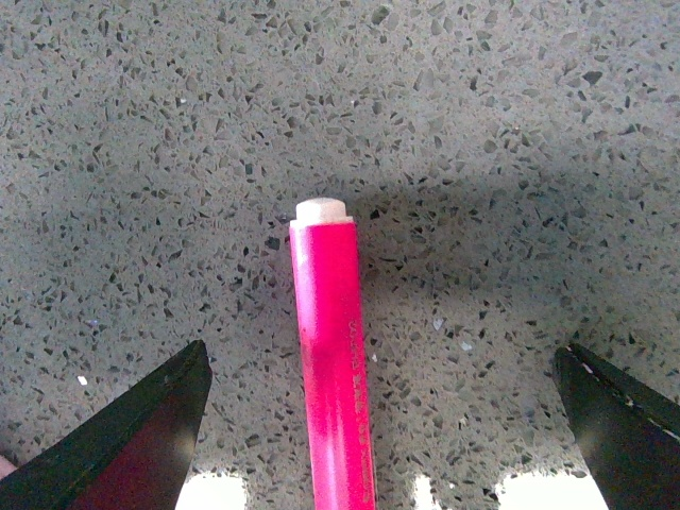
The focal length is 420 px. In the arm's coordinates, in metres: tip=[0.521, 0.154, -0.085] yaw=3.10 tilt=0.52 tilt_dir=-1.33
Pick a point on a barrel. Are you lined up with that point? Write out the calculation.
Barrel: at (330, 371)
Going straight down, the gripper lands at: (373, 355)
Gap right in the picture ≈ -0.009 m
Gap up in the picture ≈ -0.002 m
Picture right, in the arm's axes = (cos(yaw), sin(yaw)) = (cos(3.10), sin(3.10)) = (-0.999, 0.042)
Picture up, in the arm's axes = (-sin(yaw), cos(yaw)) = (-0.042, -0.999)
Move = gap right · picture right + gap up · picture up = -0.009 · (-0.999, 0.042) + (-0.002) · (-0.042, -0.999) = (0.009, 0.002) m
New position = tip + move = (0.521, 0.154) + (0.009, 0.002) = (0.530, 0.156) m
Length of the move = √(0.009² + 0.002²) = 0.009 m
Lined up (within 0.02 m)? 0.009 < 0.02, so yes
